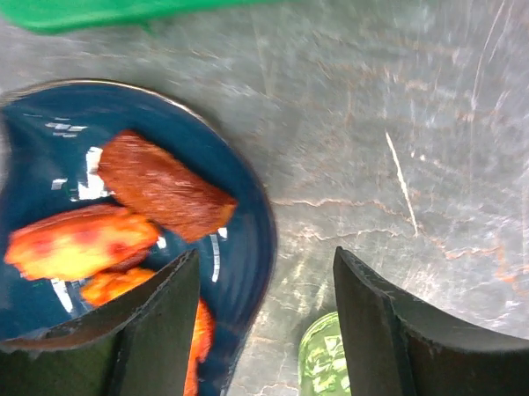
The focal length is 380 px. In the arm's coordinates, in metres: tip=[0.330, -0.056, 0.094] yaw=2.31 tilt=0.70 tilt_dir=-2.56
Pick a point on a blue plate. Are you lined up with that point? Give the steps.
Blue plate: pixel (62, 116)
Spot straight below the gripper: (252, 225)
Offset right in the image ≈ -0.092 m
Offset up in the image ≈ 0.058 m
Image right, in the arm's axes = (cos(yaw), sin(yaw)) = (cos(2.31), sin(2.31)) = (-0.674, 0.739)
Image up, in the arm's axes = (-sin(yaw), cos(yaw)) = (-0.739, -0.674)
Move = offset right × image right + offset up × image up = -0.092 × (-0.674, 0.739) + 0.058 × (-0.739, -0.674) = (0.019, -0.107) m
Goal = tip + move = (0.330, -0.056) + (0.019, -0.107) = (0.349, -0.163) m
Length of the move = √(0.019² + (-0.107)²) = 0.109 m
Lined up (within 0.02 m)? 0.109 ≥ 0.02, so no
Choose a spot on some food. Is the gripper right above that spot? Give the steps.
Food: pixel (155, 187)
Spot straight below the gripper: (252, 225)
Offset right in the image ≈ -0.049 m
Offset up in the image ≈ 0.023 m
Image right, in the arm's axes = (cos(yaw), sin(yaw)) = (cos(2.31), sin(2.31)) = (-0.674, 0.739)
Image up, in the arm's axes = (-sin(yaw), cos(yaw)) = (-0.739, -0.674)
Move = offset right × image right + offset up × image up = -0.049 × (-0.674, 0.739) + 0.023 × (-0.739, -0.674) = (0.016, -0.052) m
Goal = tip + move = (0.330, -0.056) + (0.016, -0.052) = (0.346, -0.108) m
Length of the move = √(0.016² + (-0.052)²) = 0.054 m
Lined up (within 0.02 m)? 0.054 ≥ 0.02, so no
